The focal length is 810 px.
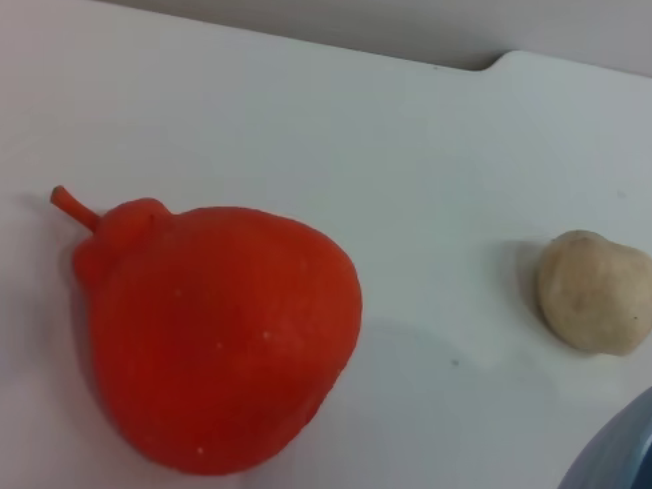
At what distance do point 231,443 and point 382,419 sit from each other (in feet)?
0.304

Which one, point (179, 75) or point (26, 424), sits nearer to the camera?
point (26, 424)

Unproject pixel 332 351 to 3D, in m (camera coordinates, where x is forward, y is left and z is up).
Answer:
(0.230, -0.002, -0.030)

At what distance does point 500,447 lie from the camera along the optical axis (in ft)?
1.066

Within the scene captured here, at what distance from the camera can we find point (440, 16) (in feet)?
1.425

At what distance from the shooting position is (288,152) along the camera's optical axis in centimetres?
34.0

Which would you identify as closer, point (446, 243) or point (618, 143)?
point (446, 243)

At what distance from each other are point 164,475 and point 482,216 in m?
0.211

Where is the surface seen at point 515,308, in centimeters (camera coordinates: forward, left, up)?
(37.3, -8.7, -2.9)

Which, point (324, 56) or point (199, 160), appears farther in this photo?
point (324, 56)

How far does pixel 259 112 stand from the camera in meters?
0.342

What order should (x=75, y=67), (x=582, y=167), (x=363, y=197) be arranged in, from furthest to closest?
(x=582, y=167) > (x=363, y=197) > (x=75, y=67)

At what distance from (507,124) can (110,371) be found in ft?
0.957

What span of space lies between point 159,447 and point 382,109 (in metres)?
0.219

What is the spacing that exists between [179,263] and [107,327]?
27mm

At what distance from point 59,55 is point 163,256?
114 mm

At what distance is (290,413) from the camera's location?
0.225 metres

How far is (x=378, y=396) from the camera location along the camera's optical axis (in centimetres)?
30.3

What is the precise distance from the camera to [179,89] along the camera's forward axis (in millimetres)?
322

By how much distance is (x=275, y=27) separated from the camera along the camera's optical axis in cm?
40.1

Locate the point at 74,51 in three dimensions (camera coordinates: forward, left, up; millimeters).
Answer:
(302, 93, 72)

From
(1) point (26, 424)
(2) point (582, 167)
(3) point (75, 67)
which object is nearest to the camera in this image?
(1) point (26, 424)

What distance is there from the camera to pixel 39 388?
9.22 inches
